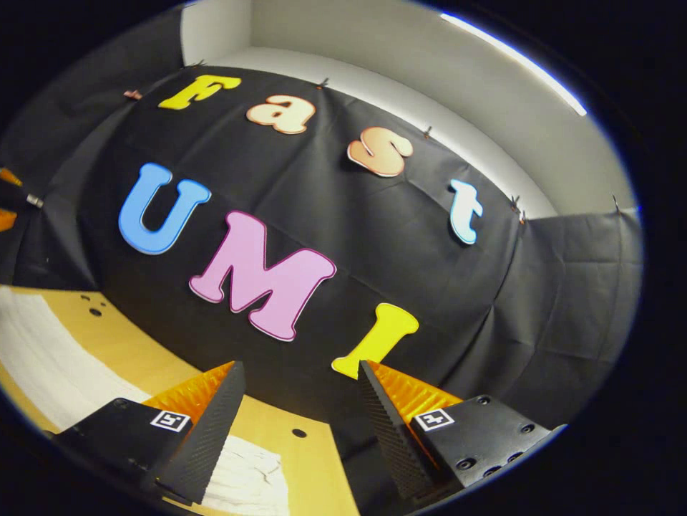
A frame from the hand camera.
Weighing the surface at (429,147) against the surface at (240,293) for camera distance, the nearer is the surface at (240,293).
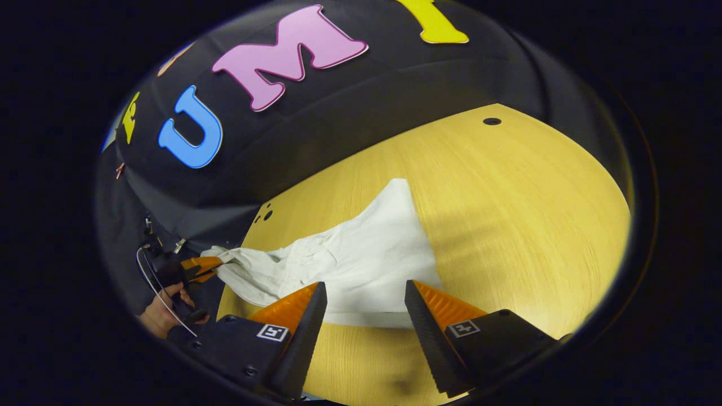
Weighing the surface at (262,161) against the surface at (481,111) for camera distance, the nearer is the surface at (481,111).
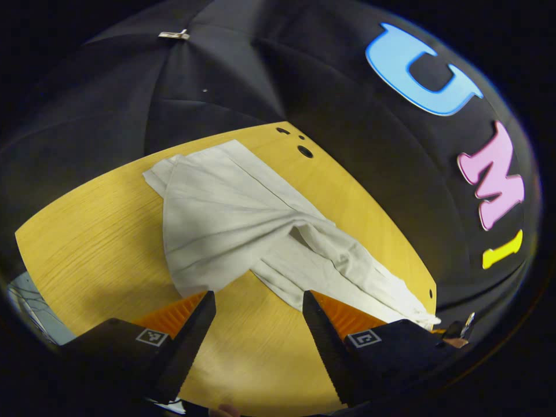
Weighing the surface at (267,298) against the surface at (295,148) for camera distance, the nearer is the surface at (267,298).
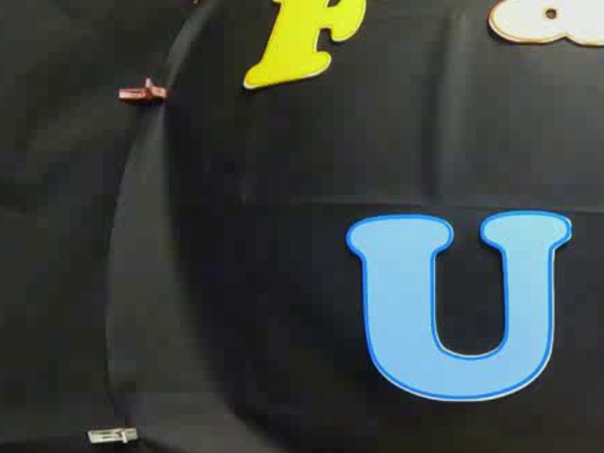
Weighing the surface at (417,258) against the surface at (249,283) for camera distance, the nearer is the surface at (417,258).
